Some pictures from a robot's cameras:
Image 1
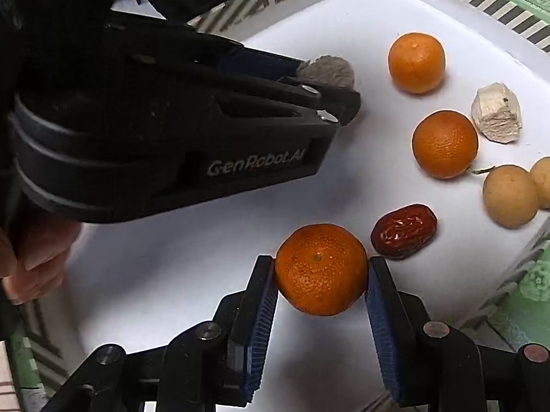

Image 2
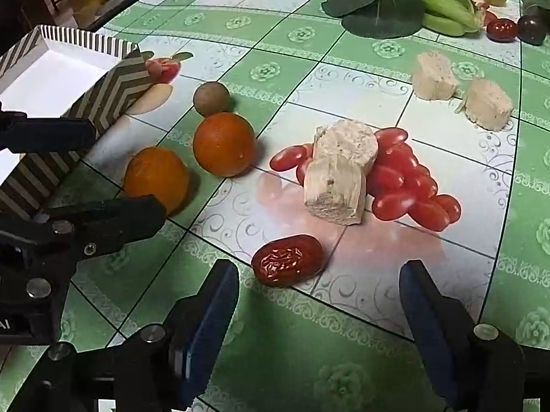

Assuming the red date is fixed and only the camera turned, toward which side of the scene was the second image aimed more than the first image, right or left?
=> Right
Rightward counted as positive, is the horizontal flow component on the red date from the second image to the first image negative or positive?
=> Positive
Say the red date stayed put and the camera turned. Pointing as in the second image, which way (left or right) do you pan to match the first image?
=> Left
